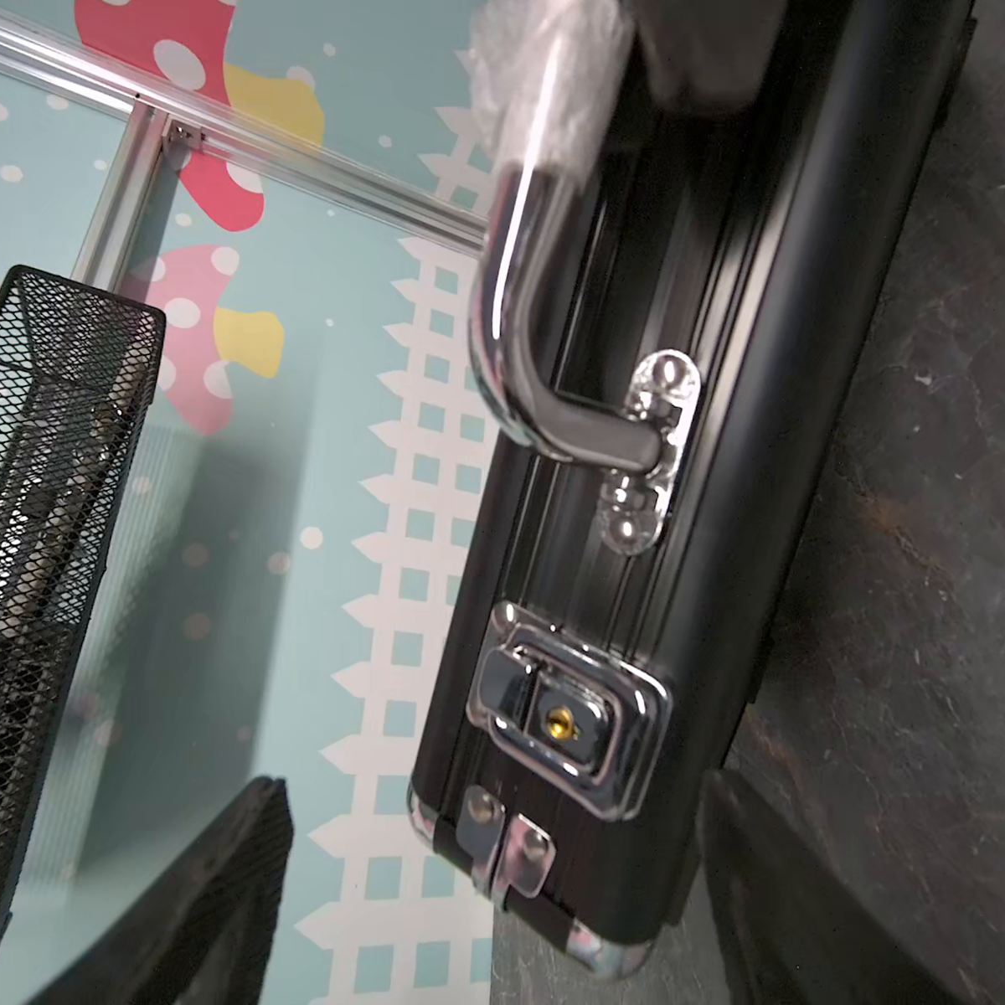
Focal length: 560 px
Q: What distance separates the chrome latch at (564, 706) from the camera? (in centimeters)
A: 11.0
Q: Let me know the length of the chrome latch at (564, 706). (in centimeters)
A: 4.0
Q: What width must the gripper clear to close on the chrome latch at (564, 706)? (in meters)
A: 0.027
